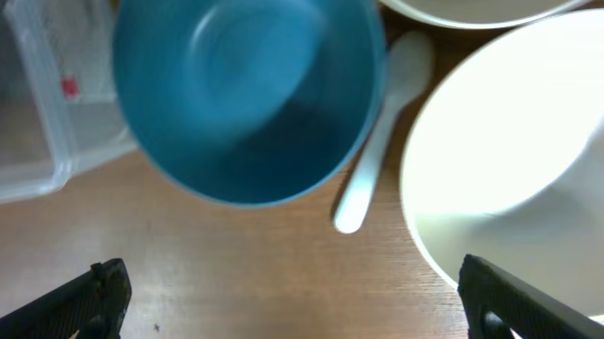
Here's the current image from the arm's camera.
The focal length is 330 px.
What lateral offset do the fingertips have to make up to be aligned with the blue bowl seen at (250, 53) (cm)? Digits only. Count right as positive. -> -2.9
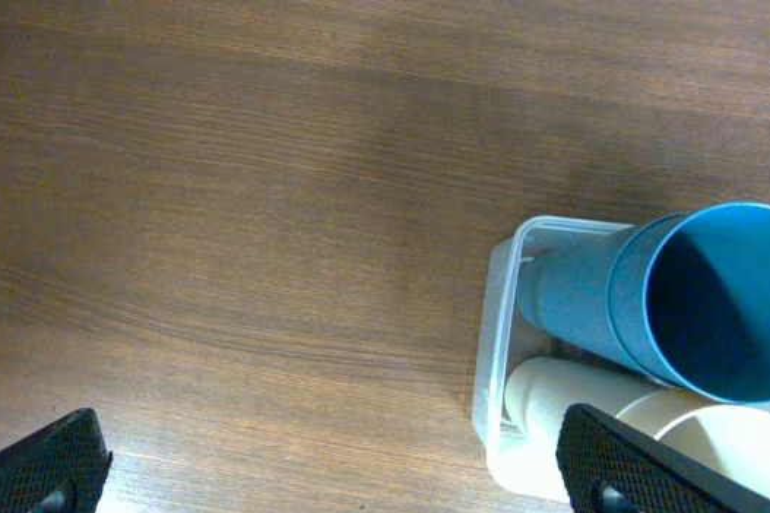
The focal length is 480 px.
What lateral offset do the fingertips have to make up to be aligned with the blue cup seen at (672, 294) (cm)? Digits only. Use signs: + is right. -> 21.3
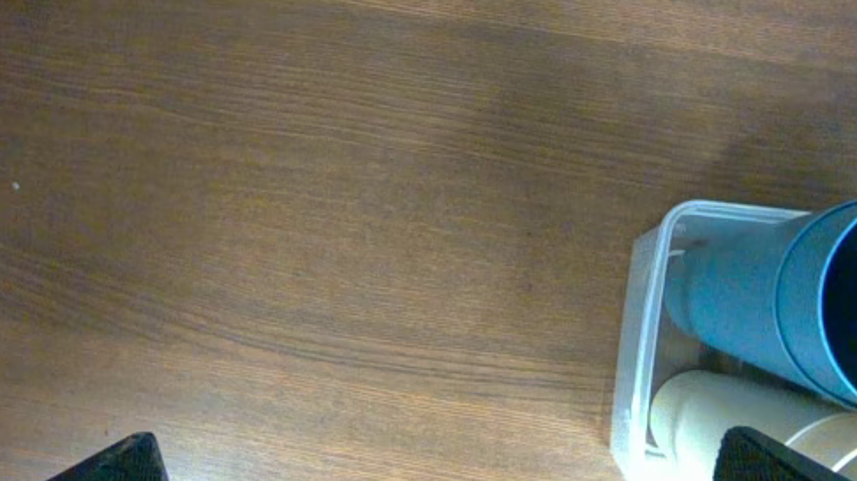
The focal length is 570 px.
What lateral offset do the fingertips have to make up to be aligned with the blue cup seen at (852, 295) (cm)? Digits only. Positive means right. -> 21.3
